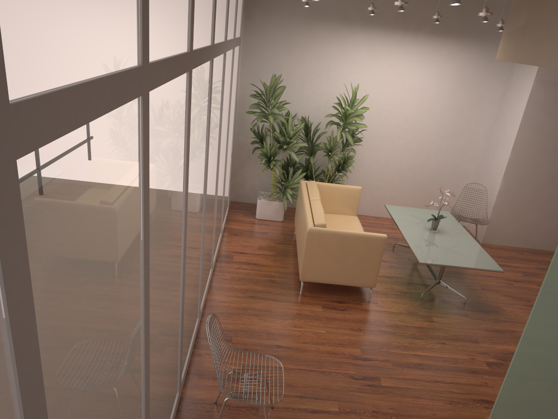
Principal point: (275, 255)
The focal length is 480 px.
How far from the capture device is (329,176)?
7.32m

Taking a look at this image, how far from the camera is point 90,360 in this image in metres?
1.45

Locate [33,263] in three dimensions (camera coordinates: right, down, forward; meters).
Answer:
(-0.51, 0.02, 1.01)

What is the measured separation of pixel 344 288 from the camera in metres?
5.64

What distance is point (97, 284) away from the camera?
1.45 m

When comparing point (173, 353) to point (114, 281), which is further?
point (173, 353)

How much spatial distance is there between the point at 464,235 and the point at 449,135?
2.16 meters

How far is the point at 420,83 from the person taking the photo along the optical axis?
7.14 metres

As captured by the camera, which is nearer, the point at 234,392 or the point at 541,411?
the point at 234,392

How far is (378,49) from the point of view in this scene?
273 inches

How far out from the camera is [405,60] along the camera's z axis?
23.0ft

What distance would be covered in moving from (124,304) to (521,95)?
6810mm

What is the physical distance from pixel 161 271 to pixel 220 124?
8.82 feet

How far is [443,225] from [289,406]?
3690 millimetres

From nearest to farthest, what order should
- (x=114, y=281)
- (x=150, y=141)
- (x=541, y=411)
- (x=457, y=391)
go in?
(x=114, y=281) → (x=150, y=141) → (x=541, y=411) → (x=457, y=391)

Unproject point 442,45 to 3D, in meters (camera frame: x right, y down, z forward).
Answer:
(2.40, -3.03, 6.91)

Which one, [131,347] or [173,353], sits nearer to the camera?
[131,347]

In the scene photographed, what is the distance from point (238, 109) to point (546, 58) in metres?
4.83

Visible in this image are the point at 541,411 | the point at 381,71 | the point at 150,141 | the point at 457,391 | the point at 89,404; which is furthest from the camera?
the point at 381,71

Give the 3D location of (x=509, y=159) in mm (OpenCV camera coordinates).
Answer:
(3354, -1393, 6900)

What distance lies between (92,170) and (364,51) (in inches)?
256

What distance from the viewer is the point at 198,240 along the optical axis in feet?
12.9

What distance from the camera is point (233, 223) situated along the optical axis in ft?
23.2
